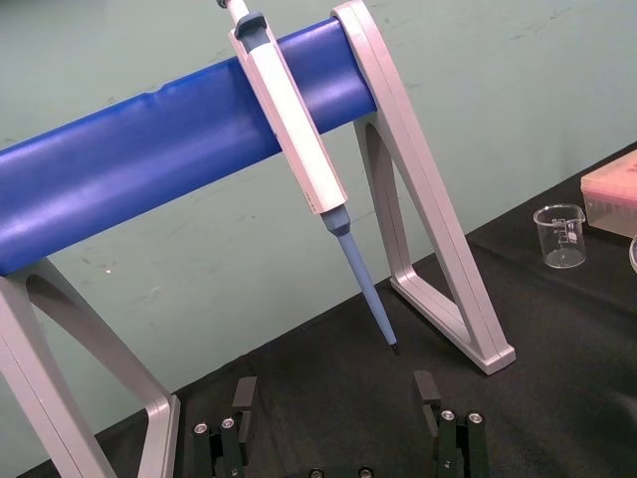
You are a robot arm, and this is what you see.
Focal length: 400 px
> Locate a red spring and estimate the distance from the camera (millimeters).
There isn't a red spring in this view.
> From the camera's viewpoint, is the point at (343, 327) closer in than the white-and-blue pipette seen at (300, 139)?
no
